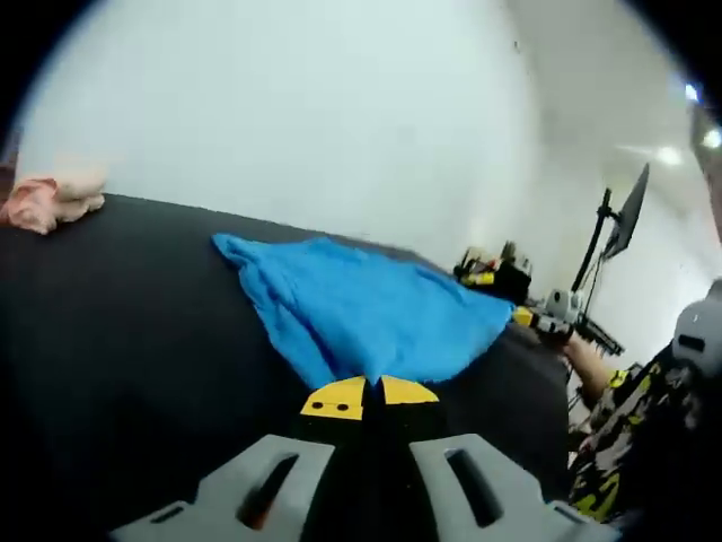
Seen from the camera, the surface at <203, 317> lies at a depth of 156 mm.
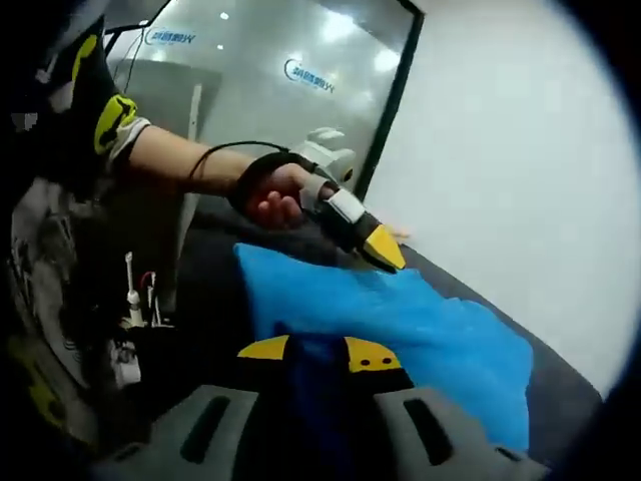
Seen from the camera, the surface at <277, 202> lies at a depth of 234 mm.
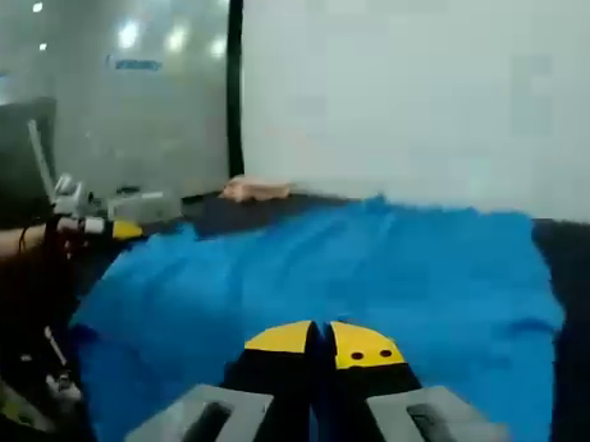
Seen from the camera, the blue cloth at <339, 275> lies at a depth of 289 mm.
